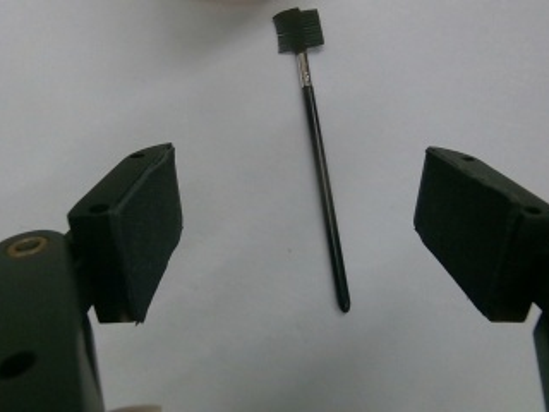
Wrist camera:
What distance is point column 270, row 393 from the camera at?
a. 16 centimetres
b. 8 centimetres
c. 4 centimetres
a.

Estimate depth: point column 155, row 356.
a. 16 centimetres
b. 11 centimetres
a.

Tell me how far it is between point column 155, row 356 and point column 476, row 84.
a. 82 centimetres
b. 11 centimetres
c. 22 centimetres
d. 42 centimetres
c.

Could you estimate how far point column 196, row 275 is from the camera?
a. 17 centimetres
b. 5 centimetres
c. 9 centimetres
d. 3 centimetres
a.

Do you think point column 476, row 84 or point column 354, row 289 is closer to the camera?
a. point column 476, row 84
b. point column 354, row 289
b.

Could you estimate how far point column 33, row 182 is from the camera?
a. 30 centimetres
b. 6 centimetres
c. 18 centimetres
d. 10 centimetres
c.

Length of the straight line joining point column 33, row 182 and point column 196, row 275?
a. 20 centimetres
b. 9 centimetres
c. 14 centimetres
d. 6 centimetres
b.

